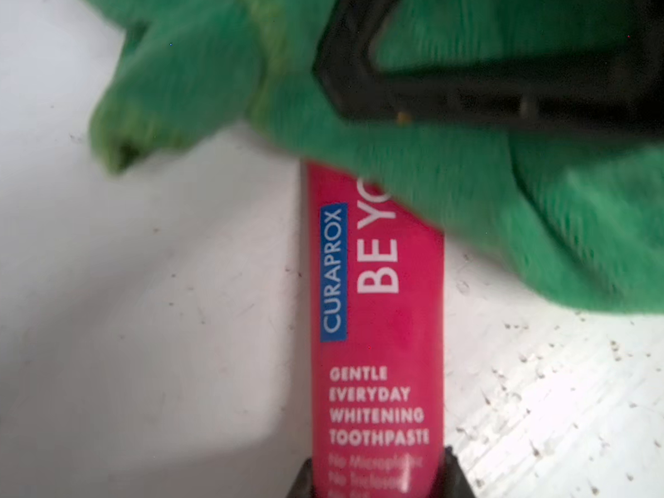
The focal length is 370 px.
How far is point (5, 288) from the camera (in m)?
0.096
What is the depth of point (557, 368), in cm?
10.4
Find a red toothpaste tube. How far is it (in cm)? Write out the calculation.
Pixel: (378, 338)
Endpoints: (311, 383), (443, 379)
Size in the image = sqrt((443 - 311)^2 + (383 - 379)^2) = 132 px
Real size ≈ 3.1 cm
Depth = focal length * real size / size in the image = 370 * 3.1 / 132 = 8.7 cm
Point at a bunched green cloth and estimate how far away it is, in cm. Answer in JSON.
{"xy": [594, 232], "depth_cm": 8.0}
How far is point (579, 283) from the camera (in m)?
0.087
